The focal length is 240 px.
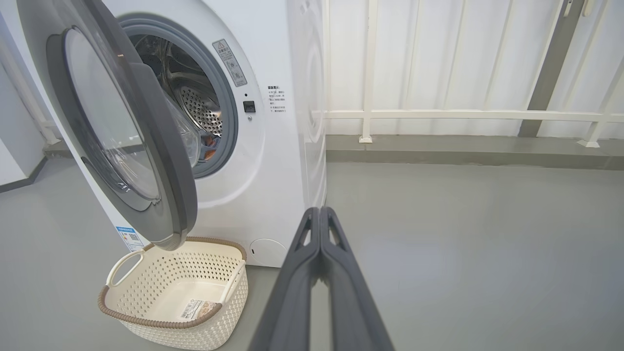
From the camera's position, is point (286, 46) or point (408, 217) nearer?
point (286, 46)

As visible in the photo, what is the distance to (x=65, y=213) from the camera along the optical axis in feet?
3.23

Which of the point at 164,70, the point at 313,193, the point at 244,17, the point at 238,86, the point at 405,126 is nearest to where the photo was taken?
the point at 244,17

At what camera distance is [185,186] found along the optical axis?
0.29 metres

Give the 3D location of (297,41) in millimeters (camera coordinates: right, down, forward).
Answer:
(-22, -222, 399)

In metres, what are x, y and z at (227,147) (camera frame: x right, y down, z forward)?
(-0.169, -0.054, 0.495)

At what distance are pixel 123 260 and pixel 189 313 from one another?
0.631 ft

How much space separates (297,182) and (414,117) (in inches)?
35.55

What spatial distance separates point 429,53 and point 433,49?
0.068ft

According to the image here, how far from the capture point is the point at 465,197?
0.91 meters

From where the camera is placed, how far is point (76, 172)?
1.36 m

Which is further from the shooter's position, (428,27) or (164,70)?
(428,27)

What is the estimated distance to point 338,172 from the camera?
1160 millimetres

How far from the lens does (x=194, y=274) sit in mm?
635

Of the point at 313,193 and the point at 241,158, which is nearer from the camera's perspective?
the point at 241,158

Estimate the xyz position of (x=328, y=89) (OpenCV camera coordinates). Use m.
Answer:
(0.089, -0.417, 1.188)

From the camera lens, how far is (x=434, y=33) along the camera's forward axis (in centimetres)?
101.5

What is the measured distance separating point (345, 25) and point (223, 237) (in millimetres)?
993

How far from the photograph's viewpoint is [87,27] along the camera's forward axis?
0.23 metres

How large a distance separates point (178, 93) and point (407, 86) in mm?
971

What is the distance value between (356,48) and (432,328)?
1.07m

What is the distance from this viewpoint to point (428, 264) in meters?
0.65

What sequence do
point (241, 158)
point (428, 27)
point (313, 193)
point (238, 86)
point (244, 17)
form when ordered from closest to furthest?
1. point (244, 17)
2. point (238, 86)
3. point (241, 158)
4. point (313, 193)
5. point (428, 27)
